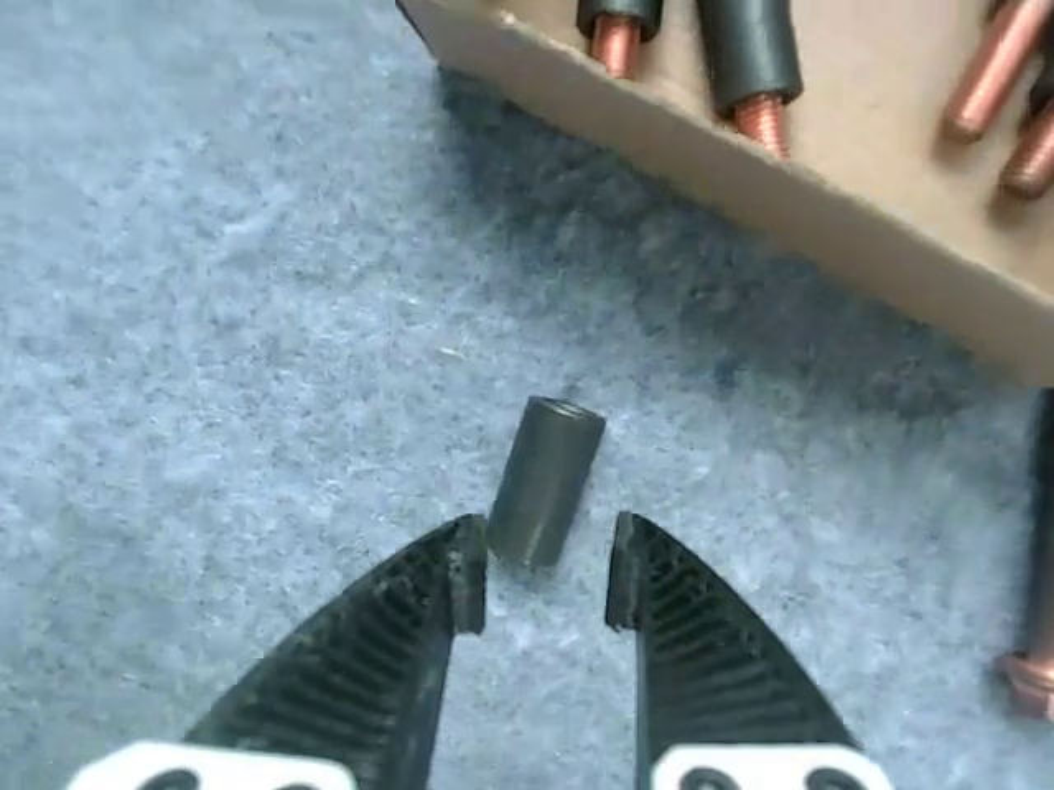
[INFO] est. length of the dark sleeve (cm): 4
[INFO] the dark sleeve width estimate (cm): 2
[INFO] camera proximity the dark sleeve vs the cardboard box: cardboard box
